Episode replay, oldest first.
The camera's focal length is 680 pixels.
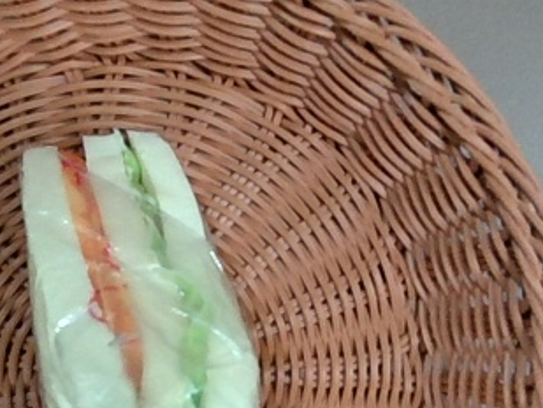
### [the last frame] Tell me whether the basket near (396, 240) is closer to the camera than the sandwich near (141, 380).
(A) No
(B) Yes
A

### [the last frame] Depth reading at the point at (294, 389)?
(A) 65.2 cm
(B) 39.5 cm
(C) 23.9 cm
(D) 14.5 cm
C

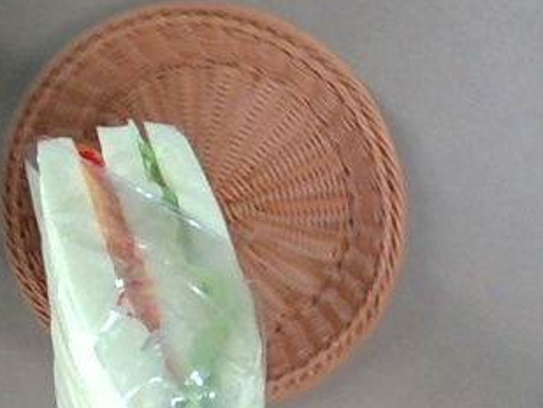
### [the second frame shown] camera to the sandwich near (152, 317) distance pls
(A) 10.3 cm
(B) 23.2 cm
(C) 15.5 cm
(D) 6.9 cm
C

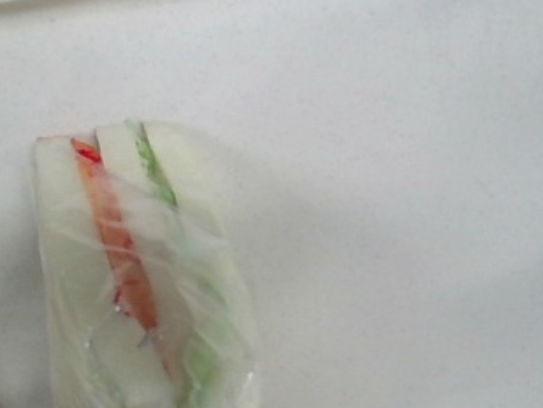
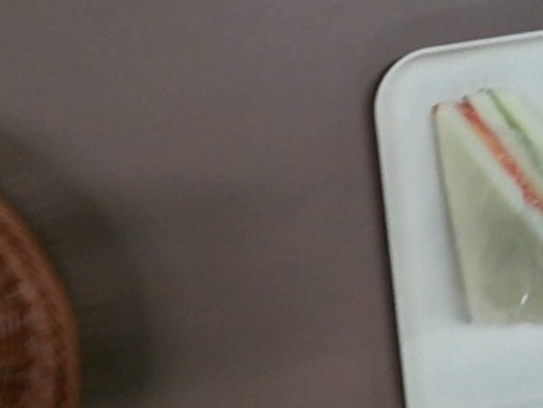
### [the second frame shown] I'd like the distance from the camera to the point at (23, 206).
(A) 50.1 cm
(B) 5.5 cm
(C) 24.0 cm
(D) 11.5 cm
A

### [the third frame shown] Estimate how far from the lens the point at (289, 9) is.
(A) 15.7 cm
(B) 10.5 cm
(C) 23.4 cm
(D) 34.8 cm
C

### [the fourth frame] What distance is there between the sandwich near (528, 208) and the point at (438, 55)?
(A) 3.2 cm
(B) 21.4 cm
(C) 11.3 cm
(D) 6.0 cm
C

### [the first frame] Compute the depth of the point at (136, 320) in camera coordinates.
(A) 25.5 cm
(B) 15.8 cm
B

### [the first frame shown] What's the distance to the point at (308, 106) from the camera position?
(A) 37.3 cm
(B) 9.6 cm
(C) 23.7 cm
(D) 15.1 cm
C

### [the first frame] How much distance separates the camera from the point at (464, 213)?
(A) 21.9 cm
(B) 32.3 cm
A

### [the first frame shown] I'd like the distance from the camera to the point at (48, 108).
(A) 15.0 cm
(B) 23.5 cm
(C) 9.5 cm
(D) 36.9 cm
B

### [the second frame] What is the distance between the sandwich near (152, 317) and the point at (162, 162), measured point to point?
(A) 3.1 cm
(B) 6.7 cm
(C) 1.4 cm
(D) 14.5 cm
B

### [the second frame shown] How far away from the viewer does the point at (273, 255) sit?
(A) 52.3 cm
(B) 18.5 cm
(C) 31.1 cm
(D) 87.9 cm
A

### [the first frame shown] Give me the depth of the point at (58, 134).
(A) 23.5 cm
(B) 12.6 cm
A

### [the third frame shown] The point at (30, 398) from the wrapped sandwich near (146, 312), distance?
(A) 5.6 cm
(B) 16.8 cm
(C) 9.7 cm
C

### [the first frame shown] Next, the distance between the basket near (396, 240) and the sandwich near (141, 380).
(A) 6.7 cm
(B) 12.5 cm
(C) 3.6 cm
B

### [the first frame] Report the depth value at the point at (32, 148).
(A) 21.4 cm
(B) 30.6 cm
A

